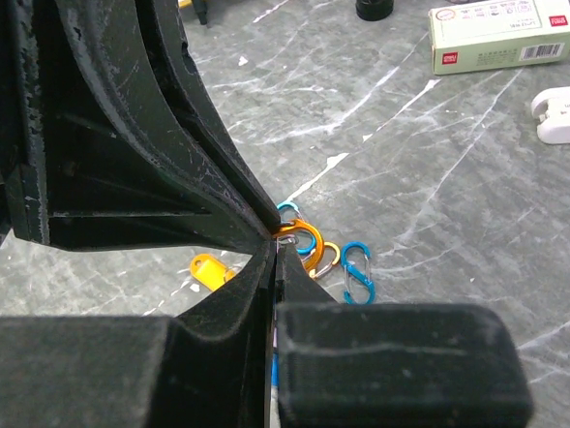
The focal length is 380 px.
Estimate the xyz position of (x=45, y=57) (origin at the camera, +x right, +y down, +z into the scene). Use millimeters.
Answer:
(-49, -32, 78)

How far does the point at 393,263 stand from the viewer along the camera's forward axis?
11.42 inches

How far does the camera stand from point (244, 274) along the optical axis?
0.350ft

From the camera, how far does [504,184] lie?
0.296m

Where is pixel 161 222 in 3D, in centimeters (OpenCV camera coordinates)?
(-4.4, 0.3, 13.7)

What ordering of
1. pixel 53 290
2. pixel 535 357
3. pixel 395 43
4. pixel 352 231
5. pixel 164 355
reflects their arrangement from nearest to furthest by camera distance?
1. pixel 164 355
2. pixel 535 357
3. pixel 352 231
4. pixel 53 290
5. pixel 395 43

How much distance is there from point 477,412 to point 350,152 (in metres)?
0.325

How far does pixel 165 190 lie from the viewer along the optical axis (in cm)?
12.3

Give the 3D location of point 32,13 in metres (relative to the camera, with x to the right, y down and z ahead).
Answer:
(-0.047, -0.037, 0.070)

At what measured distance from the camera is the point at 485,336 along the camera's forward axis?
0.032m

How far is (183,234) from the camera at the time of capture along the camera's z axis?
0.476ft

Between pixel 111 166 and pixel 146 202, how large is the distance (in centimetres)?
1.7

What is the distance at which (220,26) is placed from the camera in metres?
0.468

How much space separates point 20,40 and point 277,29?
413 mm

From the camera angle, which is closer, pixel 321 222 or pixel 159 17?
pixel 159 17

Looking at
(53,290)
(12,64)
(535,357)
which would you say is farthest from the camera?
(53,290)

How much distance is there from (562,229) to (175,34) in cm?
29.5

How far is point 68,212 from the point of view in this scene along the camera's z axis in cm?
11.4

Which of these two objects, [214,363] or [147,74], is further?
[147,74]

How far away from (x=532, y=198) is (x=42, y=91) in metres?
0.318

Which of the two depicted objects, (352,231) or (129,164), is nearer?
(129,164)

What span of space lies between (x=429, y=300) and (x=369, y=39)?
281mm

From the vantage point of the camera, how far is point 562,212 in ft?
0.906
